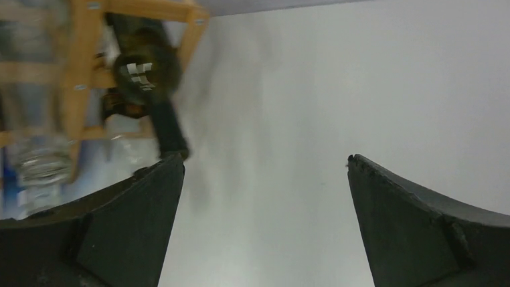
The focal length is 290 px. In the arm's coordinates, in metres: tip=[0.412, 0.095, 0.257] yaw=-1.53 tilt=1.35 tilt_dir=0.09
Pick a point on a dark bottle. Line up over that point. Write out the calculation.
Dark bottle: pixel (146, 73)
Where the gripper would land: (304, 223)
Offset right in the image ≈ -0.139 m
Offset up in the image ≈ 0.128 m
Image right, in the arm's axes = (cos(yaw), sin(yaw)) = (cos(-1.53), sin(-1.53)) = (0.041, -0.999)
Image up, in the arm's axes = (-sin(yaw), cos(yaw)) = (0.999, 0.041)
Move = offset right × image right + offset up × image up = -0.139 × (0.041, -0.999) + 0.128 × (0.999, 0.041) = (0.122, 0.144) m
New position = tip + move = (0.412, 0.095) + (0.122, 0.144) = (0.534, 0.239) m
Length of the move = √(0.122² + 0.144²) = 0.189 m
Lined up before moving (within 0.02 m)? 0.189 ≥ 0.02, so no
